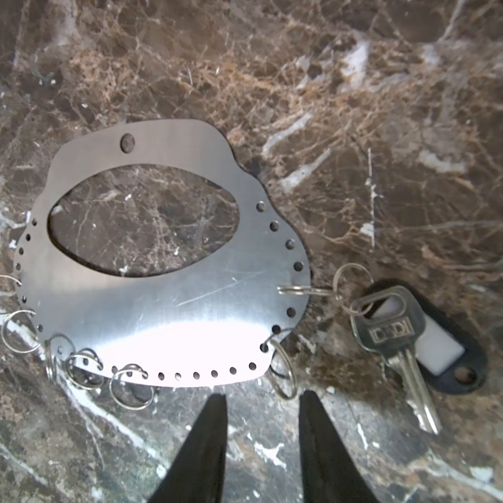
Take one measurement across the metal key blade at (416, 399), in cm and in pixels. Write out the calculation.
Actual size ~ 3.1 cm
Edges: (399, 352), (428, 432)
Apparent size = sqrt((428 - 399)**2 + (432 - 352)**2) = 85 px
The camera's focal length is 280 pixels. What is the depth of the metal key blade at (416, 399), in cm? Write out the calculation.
Depth = focal length * actual size / apparent size = 280 * 3.1 / 85 = 10.2 cm
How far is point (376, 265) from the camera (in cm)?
10.9
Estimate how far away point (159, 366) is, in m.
0.14
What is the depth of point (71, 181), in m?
0.15
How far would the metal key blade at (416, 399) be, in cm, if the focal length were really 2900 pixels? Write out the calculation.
Depth = focal length * actual size / apparent size = 2900 * 3.1 / 85 = 105.8 cm
